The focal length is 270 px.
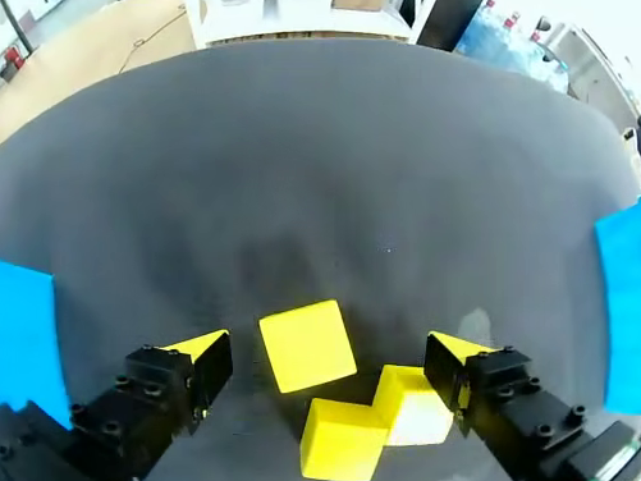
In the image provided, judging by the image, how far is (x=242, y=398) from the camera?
4.41 inches

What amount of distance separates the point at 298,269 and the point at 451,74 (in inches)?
8.34

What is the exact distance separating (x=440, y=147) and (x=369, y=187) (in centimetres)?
6.4

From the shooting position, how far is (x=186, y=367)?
7.6cm

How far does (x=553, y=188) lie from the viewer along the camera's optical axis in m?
0.171

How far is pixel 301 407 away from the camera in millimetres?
114

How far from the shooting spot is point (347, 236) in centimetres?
13.8

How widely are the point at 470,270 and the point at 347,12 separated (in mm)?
1463

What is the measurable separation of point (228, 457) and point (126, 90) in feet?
0.853

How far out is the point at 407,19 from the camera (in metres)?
1.048

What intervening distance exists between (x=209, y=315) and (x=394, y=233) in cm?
10.5

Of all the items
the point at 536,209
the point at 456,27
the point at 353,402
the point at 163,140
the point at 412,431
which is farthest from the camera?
the point at 456,27

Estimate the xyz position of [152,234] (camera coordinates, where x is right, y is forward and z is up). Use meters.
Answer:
(-0.091, 0.126, 0.003)

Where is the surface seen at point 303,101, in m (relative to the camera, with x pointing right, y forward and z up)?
(-0.011, 0.157, 0.089)

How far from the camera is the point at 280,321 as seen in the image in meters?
0.097

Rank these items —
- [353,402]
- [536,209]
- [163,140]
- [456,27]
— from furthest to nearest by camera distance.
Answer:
[456,27] → [536,209] → [163,140] → [353,402]

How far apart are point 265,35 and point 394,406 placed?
1.490 m

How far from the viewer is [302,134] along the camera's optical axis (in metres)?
0.150

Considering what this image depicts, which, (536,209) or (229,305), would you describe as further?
(536,209)

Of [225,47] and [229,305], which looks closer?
[229,305]

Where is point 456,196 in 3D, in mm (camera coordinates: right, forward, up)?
(85, 153, 28)

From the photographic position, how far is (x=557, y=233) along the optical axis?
0.159 metres

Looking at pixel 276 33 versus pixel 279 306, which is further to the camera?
pixel 276 33
